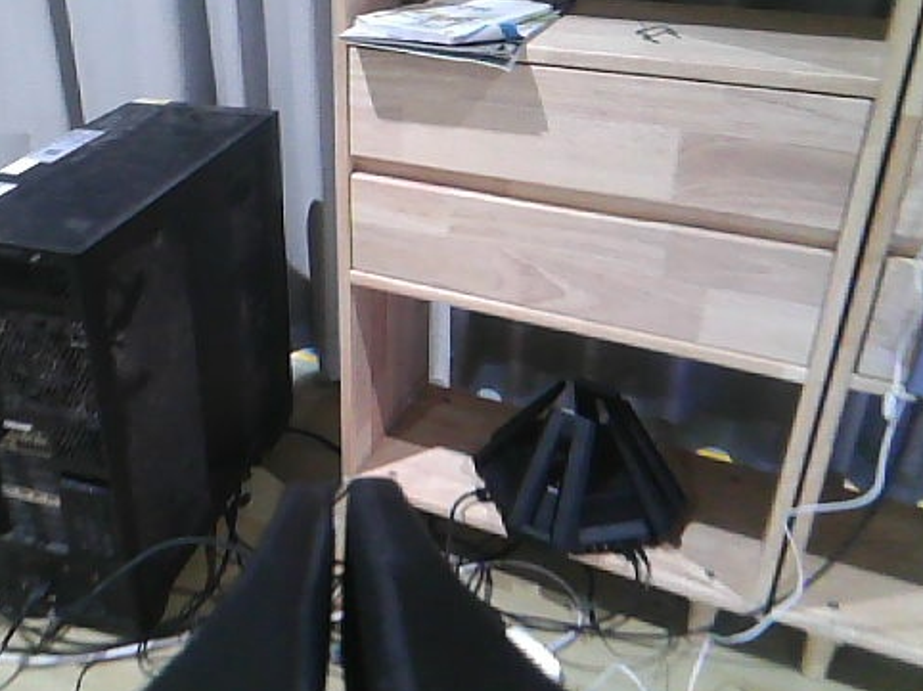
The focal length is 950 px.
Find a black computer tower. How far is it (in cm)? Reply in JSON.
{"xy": [96, 288], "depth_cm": 107.6}
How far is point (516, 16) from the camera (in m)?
1.09
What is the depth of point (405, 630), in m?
0.08
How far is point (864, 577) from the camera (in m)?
1.23
